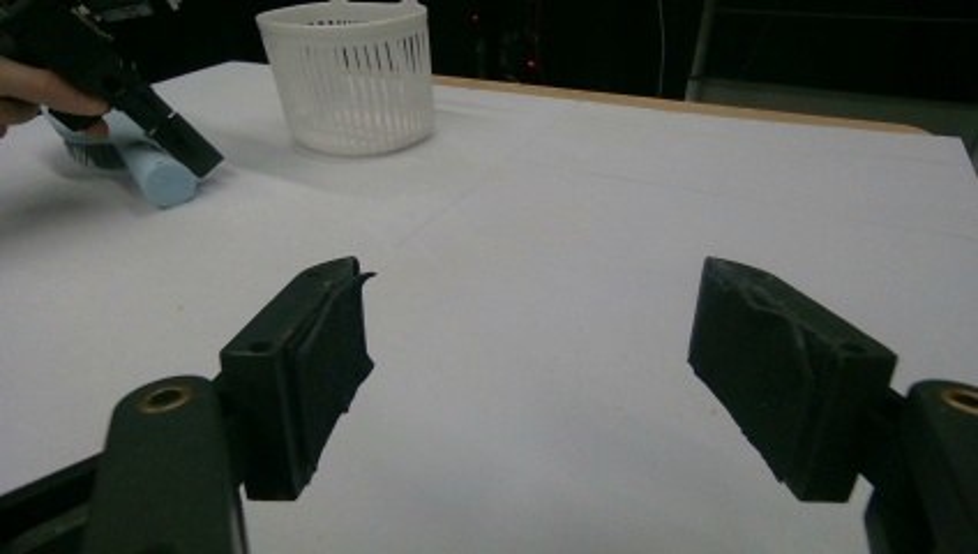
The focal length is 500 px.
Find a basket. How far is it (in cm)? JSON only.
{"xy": [344, 47], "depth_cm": 32.9}
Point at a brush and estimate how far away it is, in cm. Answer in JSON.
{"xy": [123, 151], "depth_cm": 35.8}
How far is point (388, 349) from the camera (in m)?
0.212
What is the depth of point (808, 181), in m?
0.320
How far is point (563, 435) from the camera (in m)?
0.174
